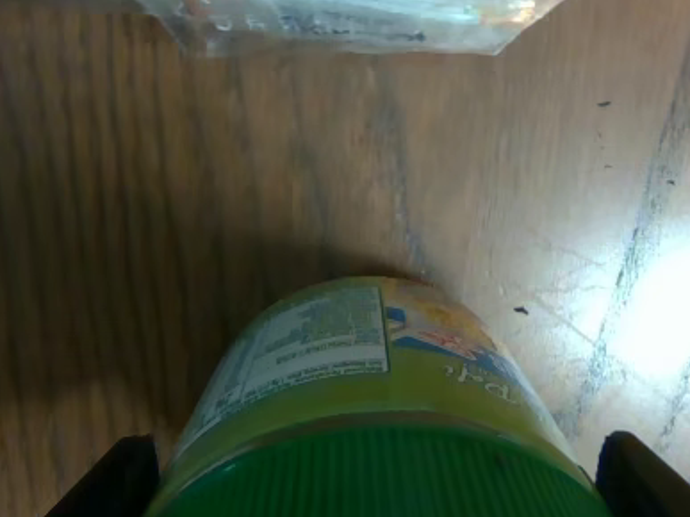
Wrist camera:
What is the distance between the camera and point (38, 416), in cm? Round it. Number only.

13

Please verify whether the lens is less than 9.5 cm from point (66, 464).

no

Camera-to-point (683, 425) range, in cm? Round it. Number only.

13

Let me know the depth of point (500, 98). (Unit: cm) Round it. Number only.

12

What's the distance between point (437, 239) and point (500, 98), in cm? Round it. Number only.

3

